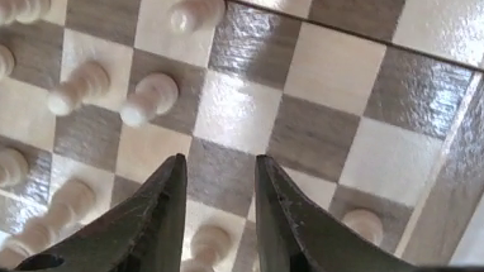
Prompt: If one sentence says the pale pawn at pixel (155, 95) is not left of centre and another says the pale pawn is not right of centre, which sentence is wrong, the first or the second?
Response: the first

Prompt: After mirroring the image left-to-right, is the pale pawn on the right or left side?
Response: right

